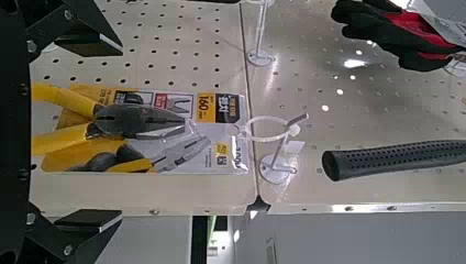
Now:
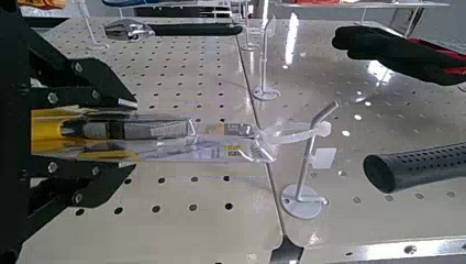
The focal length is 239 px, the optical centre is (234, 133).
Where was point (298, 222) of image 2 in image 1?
[269, 186]
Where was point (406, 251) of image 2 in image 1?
[346, 209]
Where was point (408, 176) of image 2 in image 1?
[349, 172]
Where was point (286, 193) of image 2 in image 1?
[264, 161]
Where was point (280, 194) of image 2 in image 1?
[259, 162]
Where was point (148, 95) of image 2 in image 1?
[146, 51]
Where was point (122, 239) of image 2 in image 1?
[134, 191]
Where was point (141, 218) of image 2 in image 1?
[147, 175]
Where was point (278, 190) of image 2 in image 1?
[258, 159]
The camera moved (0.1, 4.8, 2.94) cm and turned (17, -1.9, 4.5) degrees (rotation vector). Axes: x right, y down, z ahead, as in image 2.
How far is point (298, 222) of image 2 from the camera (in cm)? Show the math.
Match in image 1: (269, 186)
Lens distortion: small
Corrected for the turn = (269, 186) rotated by (-17, 1.9, -4.5) degrees = (290, 265)
Shift in y = 265 − 222 = 43 px
Pixels from centre = 265 − 133 = 132 px
Depth = (focal length × move down − pixels from centre × move ahead) / shift = (239 × 4.8 − 132 × 2.94) / 43 = (1147.2 − 388.08) / 43 = 759.12 / 43 = 17.7 cm
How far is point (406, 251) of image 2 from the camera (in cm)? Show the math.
Match in image 1: (346, 209)
Lens distortion: small
Corrected for the turn = (346, 209) rotated by (-17, 1.9, -4.5) degrees = (384, 289)
Shift in y = 289 − 251 = 38 px
Pixels from centre = 289 − 133 = 156 px
Depth = (focal length × move down − pixels from centre × move ahead) / shift = (239 × 4.8 − 156 × 2.94) / 38 = (1147.2 − 458.64) / 38 = 688.56 / 38 = 18.1 cm
